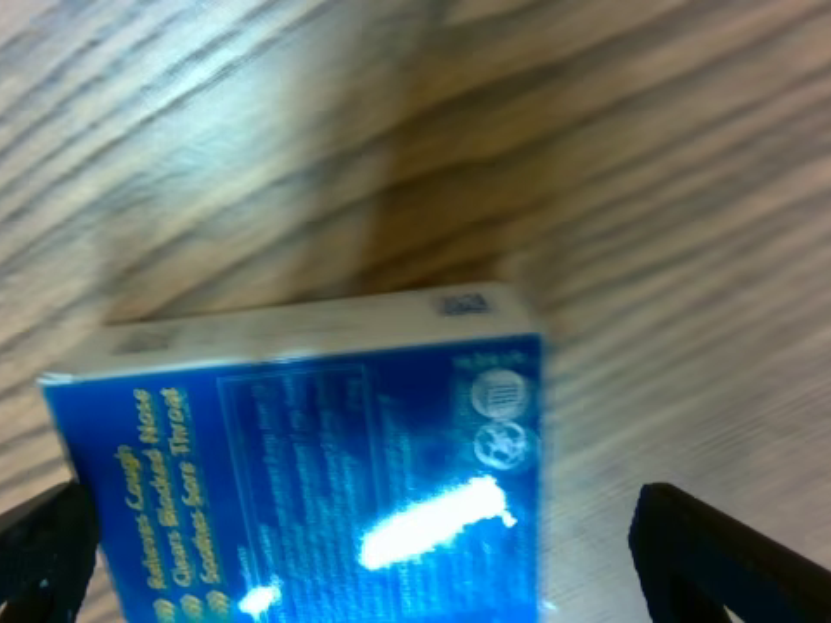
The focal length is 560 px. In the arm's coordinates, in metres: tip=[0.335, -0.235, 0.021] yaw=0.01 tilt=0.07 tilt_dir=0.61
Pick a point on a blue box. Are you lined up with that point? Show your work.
Blue box: at (305, 447)
Where the gripper would land: (355, 515)
Gap right in the image ≈ -0.008 m
Gap up in the image ≈ 0.014 m
Image right, in the arm's axes = (cos(yaw), sin(yaw)) = (cos(0.01), sin(0.01)) = (1.000, 0.010)
Image up, in the arm's axes = (-sin(yaw), cos(yaw)) = (-0.010, 1.000)
Move = gap right · image right + gap up · image up = -0.008 · (1.000, 0.010) + 0.014 · (-0.010, 1.000) = (-0.008, 0.014) m
Target = tip + move = (0.335, -0.235) + (-0.008, 0.014) = (0.327, -0.221) m
Distance to move = √((-0.008)² + 0.014²) = 0.016 m
Lined up (within 0.02 m)? 0.016 < 0.02, so yes
